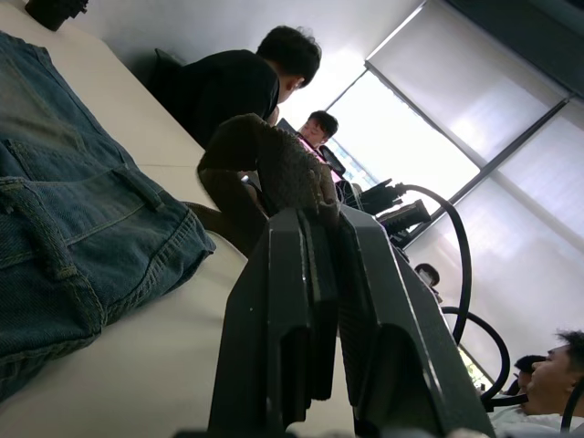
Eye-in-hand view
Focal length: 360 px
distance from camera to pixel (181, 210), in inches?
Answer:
14.3 in
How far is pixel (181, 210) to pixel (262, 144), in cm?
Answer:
26.6 cm
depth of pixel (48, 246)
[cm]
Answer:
18.8 cm
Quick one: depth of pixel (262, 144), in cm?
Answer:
11.8 cm
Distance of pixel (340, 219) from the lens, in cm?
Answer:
7.9 cm
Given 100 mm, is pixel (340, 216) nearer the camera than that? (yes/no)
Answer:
yes
